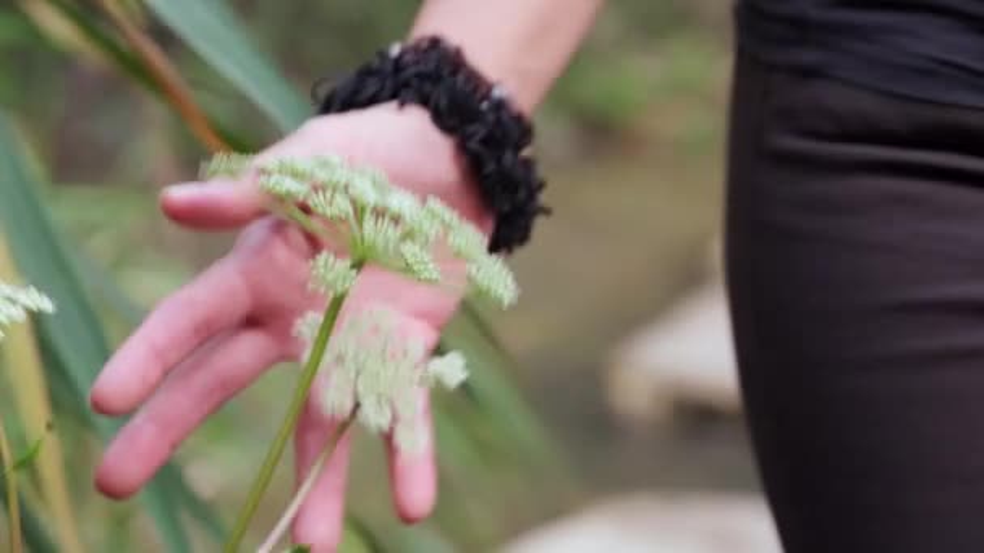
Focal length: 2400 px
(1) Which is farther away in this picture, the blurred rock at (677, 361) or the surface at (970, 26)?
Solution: The blurred rock at (677, 361) is further.
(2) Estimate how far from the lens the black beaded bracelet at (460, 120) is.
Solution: The black beaded bracelet at (460, 120) sits about 0.937 meters away.
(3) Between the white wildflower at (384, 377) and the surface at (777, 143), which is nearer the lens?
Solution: I'd say the white wildflower at (384, 377).
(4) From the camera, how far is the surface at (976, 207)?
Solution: The depth is 0.958 meters.
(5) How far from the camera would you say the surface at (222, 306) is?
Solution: About 0.830 meters from the camera.
